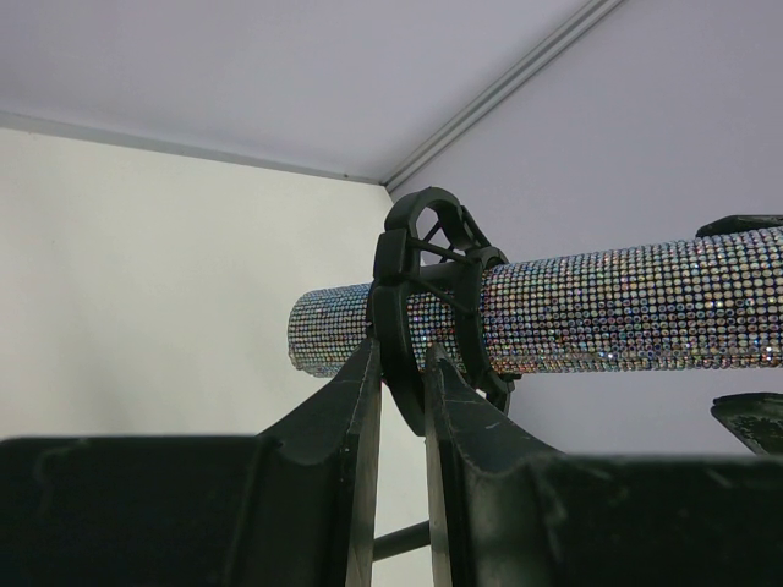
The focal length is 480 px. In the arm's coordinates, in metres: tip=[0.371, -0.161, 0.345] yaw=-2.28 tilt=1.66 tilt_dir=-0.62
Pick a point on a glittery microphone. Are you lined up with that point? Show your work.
Glittery microphone: pixel (683, 305)
Spot straight below the gripper: (400, 355)
Offset right in the image ≈ 0.046 m
Offset up in the image ≈ 0.004 m
Image right, in the arm's axes = (cos(yaw), sin(yaw)) = (cos(-2.28), sin(-2.28)) = (-0.651, -0.759)
Image up, in the arm's axes = (-sin(yaw), cos(yaw)) = (0.759, -0.651)
Move = offset right × image right + offset up × image up = 0.046 × (-0.651, -0.759) + 0.004 × (0.759, -0.651) = (-0.027, -0.038) m
New position = tip + move = (0.371, -0.161) + (-0.027, -0.038) = (0.344, -0.199) m
Distance to move = √((-0.027)² + (-0.038)²) = 0.047 m
Lined up (within 0.02 m)? 0.047 ≥ 0.02, so no
